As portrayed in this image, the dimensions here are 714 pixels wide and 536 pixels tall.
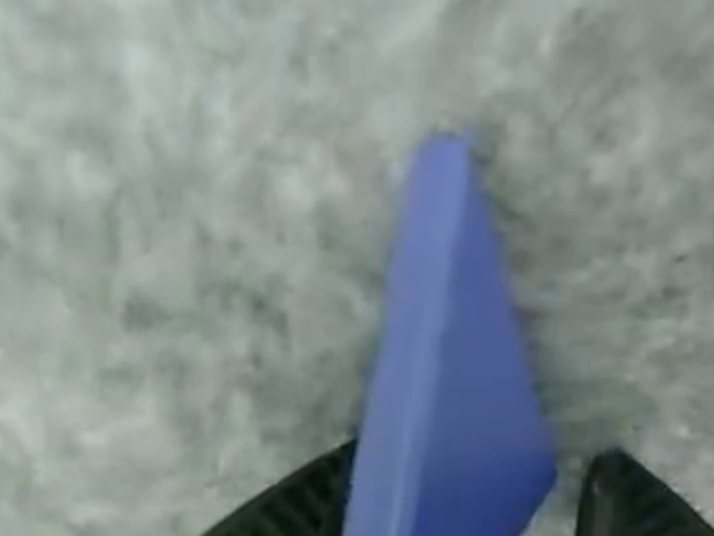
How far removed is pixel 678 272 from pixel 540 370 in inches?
0.89

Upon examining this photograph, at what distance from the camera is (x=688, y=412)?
11.6 centimetres

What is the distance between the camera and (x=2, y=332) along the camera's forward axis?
0.123 meters

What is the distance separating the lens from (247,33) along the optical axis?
10.4 centimetres

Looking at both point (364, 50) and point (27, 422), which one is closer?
point (364, 50)

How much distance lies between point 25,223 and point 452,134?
0.055m

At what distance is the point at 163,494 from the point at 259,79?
64mm

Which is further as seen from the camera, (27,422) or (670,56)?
(27,422)

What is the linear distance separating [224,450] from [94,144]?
0.151 ft

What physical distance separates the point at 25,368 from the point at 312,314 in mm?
41

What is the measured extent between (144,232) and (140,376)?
0.84 inches

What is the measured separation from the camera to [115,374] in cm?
12.4

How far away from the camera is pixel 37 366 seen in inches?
4.90

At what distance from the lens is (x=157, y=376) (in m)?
0.123

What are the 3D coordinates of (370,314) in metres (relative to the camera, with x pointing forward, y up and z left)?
(0.116, -0.006, -0.002)

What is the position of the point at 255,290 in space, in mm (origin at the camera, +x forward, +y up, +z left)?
(116, -3, 13)

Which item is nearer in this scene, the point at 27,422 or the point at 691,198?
the point at 691,198

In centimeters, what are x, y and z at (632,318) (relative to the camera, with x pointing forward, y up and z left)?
(11.2, -0.7, -3.7)

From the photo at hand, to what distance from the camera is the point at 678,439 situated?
118 mm

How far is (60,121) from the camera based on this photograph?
11.0 centimetres

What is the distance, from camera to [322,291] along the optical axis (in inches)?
4.54
